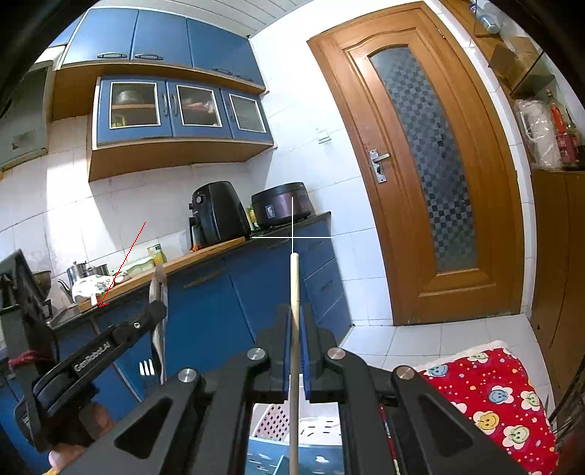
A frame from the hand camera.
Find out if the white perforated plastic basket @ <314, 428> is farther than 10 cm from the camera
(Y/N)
Y

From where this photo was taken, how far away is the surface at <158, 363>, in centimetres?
16.1 cm

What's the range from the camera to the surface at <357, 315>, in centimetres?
143.5 cm

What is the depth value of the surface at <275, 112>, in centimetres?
128.1 cm

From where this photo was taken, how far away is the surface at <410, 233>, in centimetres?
106.9 cm

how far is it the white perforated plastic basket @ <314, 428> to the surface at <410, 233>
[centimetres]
107.6 cm

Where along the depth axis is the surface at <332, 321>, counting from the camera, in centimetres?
124.9 cm

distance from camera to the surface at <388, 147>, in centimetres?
98.9 cm

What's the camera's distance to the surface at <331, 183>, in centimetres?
125.9 cm

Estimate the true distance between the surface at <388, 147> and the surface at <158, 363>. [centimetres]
121.9 cm

